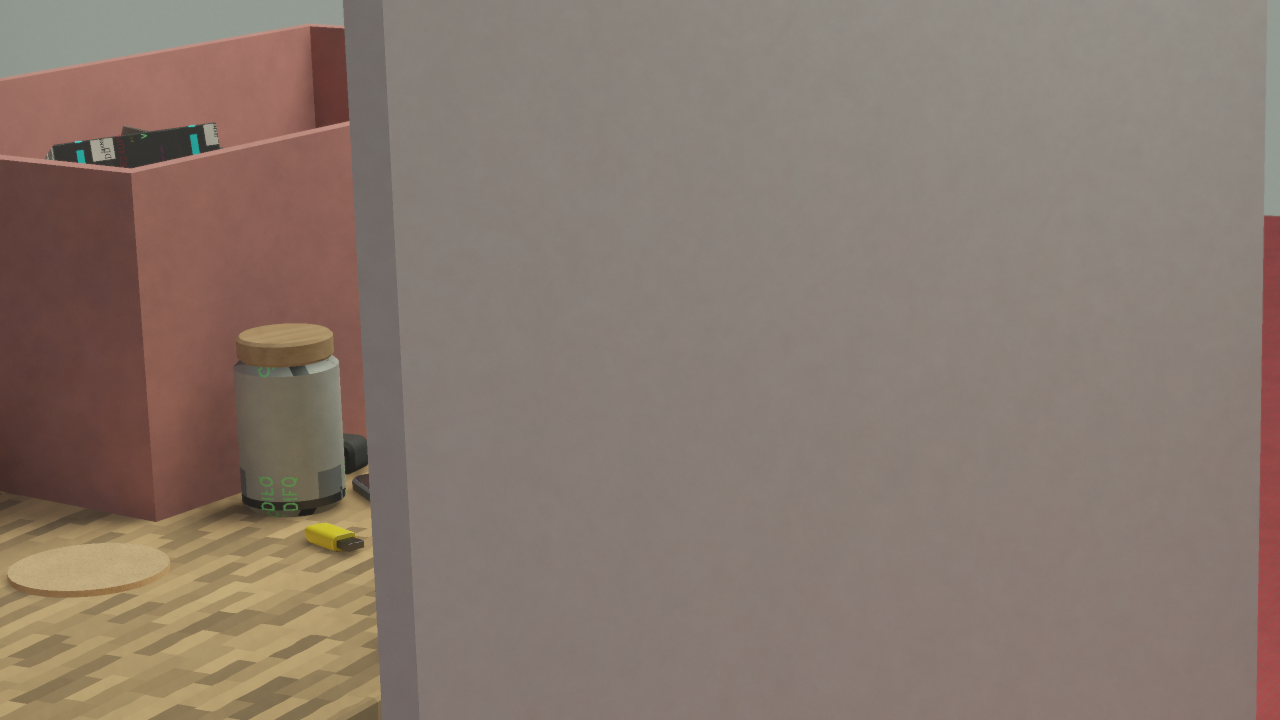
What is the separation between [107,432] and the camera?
1905mm

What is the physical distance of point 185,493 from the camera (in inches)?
75.36

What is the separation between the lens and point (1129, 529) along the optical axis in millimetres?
2194

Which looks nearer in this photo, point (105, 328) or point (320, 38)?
point (105, 328)

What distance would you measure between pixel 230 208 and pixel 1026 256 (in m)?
0.511

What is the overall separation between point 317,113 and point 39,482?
2.183 ft

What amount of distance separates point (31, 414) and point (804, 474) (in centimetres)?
54.2

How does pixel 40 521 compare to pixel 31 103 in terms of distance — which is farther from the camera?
pixel 31 103

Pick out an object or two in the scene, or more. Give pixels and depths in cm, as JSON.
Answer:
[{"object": "USB stick", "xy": [333, 537], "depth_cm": 181.7}]

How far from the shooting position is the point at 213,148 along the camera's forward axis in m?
2.084

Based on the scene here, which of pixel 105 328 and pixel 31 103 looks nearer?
pixel 105 328

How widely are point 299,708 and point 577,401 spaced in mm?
234

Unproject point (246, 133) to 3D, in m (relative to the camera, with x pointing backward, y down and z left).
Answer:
(-2.482, -0.184, 0.320)

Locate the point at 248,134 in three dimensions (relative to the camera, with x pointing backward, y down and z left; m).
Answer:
(-2.484, -0.184, 0.319)

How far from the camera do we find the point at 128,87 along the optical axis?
2.369 m

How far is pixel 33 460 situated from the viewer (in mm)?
1952

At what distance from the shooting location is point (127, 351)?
1879 millimetres

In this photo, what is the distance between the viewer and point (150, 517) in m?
1.898
